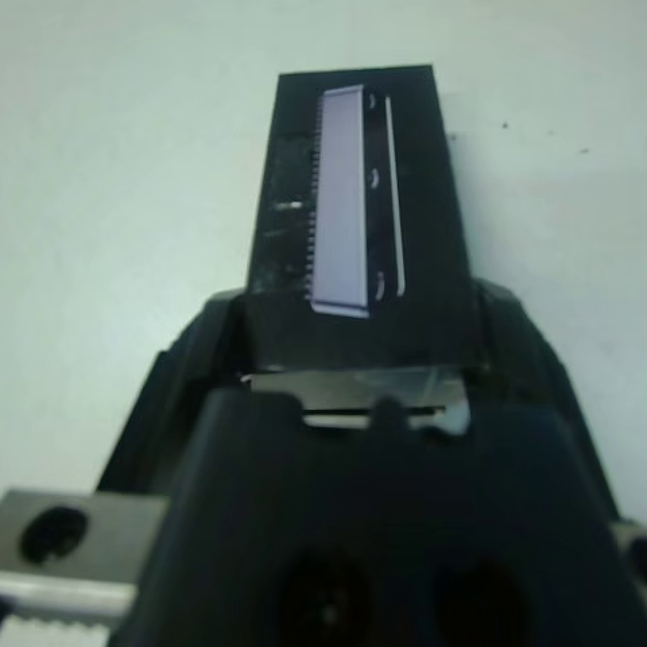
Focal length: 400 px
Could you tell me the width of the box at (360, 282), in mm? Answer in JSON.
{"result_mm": 55}
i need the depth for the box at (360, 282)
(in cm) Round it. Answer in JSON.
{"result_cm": 10}
